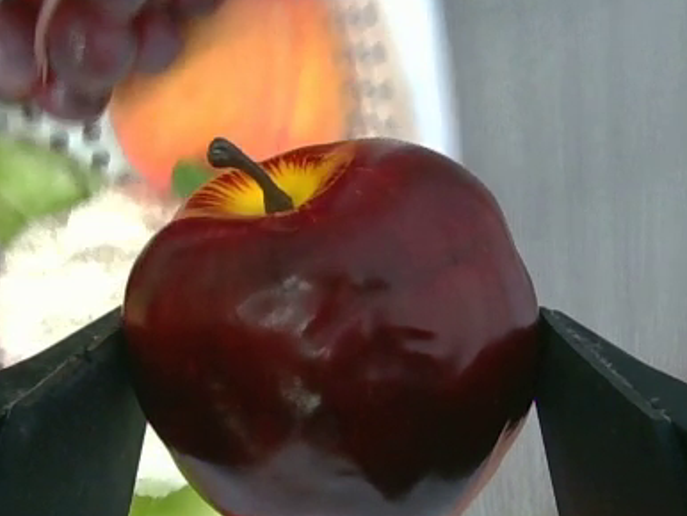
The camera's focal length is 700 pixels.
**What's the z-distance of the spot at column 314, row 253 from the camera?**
10.6 cm or so.

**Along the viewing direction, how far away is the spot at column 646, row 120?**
Estimated at 32.2 cm.

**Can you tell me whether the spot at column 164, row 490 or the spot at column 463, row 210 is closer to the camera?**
The spot at column 463, row 210 is the nearer one.

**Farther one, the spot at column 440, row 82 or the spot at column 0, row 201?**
I'd go with the spot at column 0, row 201.

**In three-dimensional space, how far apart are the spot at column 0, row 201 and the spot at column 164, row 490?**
Around 11.5 cm.

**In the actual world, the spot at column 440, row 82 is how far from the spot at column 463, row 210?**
approx 8.8 cm

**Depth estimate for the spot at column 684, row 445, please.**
That's 8.0 cm.

